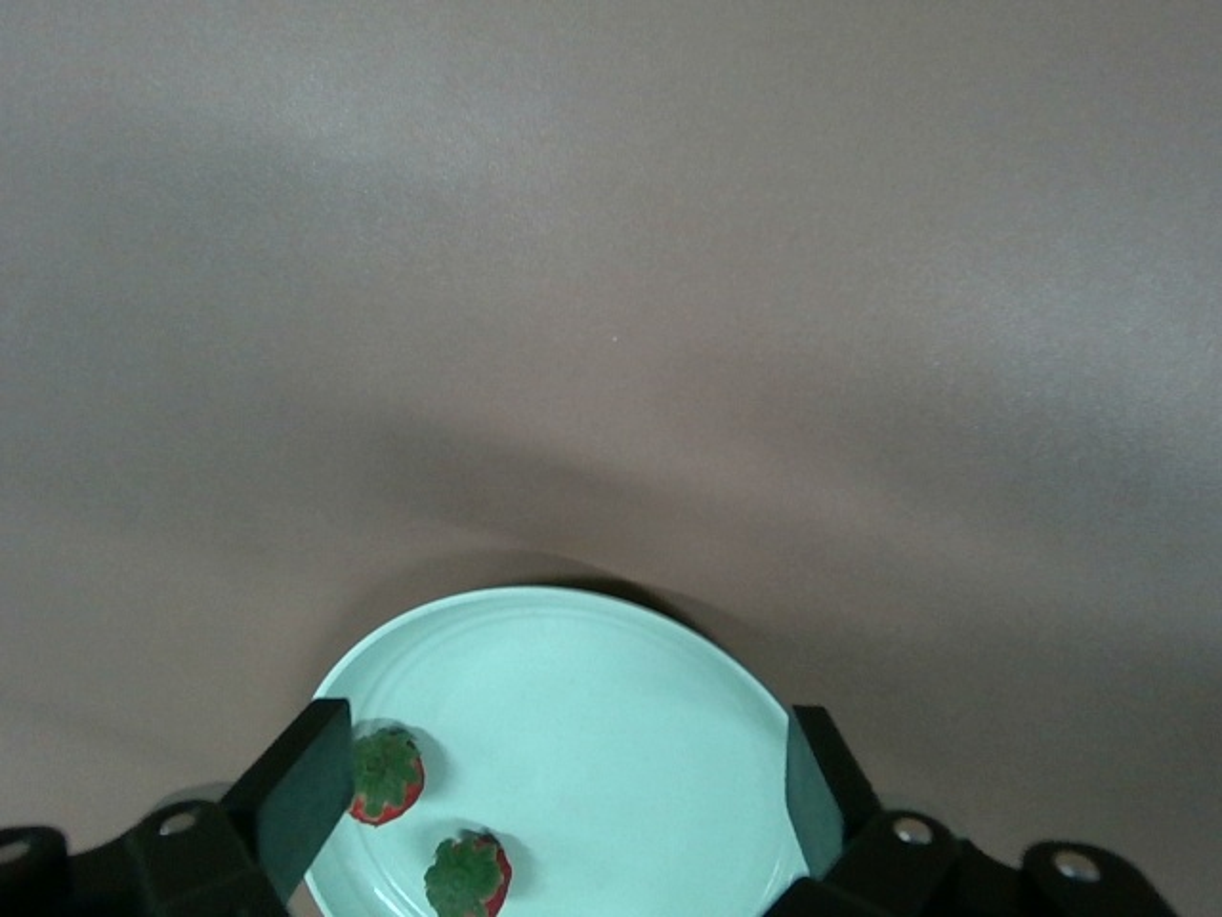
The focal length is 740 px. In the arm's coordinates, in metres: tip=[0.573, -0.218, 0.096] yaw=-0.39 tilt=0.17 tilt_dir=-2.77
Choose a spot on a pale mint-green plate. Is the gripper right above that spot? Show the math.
Pale mint-green plate: at (587, 730)
Going straight down, the gripper lands at: (615, 609)
Gap right in the image ~ -0.015 m
Gap up in the image ~ -0.057 m
Image right, in the arm's axes = (cos(yaw), sin(yaw)) = (cos(-0.39), sin(-0.39)) = (0.925, -0.380)
Image up, in the arm's axes = (-sin(yaw), cos(yaw)) = (0.380, 0.925)
Move = gap right * image right + gap up * image up = -0.015 * (0.925, -0.380) + (-0.057) * (0.380, 0.925) = (-0.036, -0.047) m
New position = tip + move = (0.573, -0.218) + (-0.036, -0.047) = (0.537, -0.265) m
Length of the move = sqrt((-0.036)**2 + (-0.047)**2) = 0.059 m
Lined up (within 0.02 m)? 0.059 >= 0.02, so no
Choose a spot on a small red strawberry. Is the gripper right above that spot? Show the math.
Small red strawberry: at (468, 877)
Going straight down, the gripper lands at: (615, 609)
Gap right in the image ~ -0.058 m
Gap up in the image ~ -0.109 m
Image right, in the arm's axes = (cos(yaw), sin(yaw)) = (cos(-0.39), sin(-0.39)) = (0.925, -0.380)
Image up, in the arm's axes = (-sin(yaw), cos(yaw)) = (0.380, 0.925)
Move = gap right * image right + gap up * image up = -0.058 * (0.925, -0.380) + (-0.109) * (0.380, 0.925) = (-0.095, -0.079) m
New position = tip + move = (0.573, -0.218) + (-0.095, -0.079) = (0.478, -0.297) m
Length of the move = sqrt((-0.095)**2 + (-0.079)**2) = 0.124 m
Lined up (within 0.02 m)? 0.124 >= 0.02, so no
